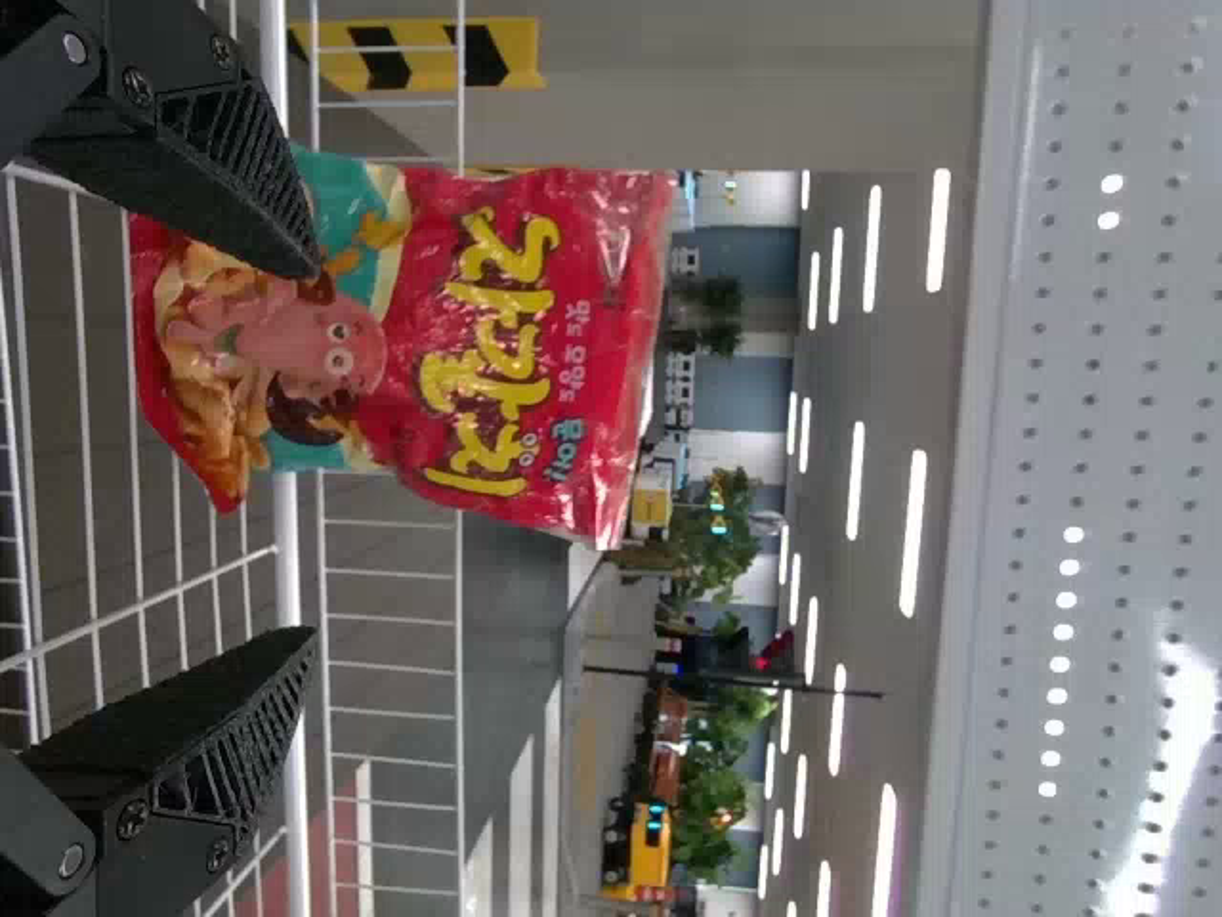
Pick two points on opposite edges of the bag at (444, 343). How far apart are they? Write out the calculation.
Real size: about 21.2 cm
Opposite edges: (135, 315), (648, 362)
Apparent size = sqrt((648 - 135)^2 + (362 - 315)^2) = 515 px
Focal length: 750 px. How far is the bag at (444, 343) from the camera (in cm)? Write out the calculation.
Depth = focal length * real size / apparent size = 750 * 21.2 / 515 = 30.9 cm
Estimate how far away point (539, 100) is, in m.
1.513
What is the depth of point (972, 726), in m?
0.367
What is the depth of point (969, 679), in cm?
36.5
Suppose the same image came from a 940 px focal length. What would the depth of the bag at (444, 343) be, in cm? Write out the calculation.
Depth = focal length * real size / apparent size = 940 * 21.2 / 515 = 38.7 cm
